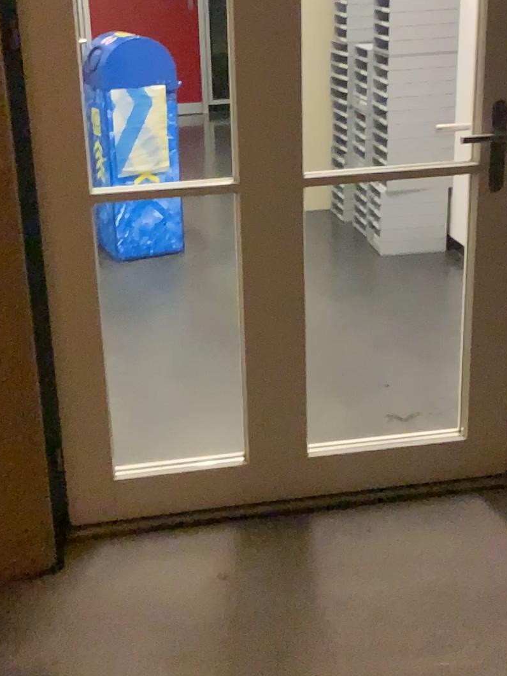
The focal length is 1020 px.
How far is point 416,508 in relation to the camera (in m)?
2.83

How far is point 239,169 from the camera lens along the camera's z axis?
2466 mm

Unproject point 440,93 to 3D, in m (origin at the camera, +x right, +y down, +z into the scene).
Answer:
(0.85, -1.11, 4.56)

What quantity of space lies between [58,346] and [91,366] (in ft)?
0.34

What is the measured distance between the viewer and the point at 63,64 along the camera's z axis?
92.8 inches

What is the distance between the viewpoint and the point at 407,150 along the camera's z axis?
4702mm

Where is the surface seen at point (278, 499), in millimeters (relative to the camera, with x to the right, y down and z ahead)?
(66, 440, 2821)

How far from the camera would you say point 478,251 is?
2.68 meters

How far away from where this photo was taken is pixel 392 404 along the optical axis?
3068 millimetres

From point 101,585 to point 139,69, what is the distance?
2.99m

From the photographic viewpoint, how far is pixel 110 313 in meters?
4.11

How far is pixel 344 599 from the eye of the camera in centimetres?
246

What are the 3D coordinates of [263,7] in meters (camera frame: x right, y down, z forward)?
(0.02, -0.77, 2.32)

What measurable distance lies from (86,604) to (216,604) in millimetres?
309

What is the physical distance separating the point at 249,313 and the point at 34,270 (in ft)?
1.81

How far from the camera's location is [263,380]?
2.70m
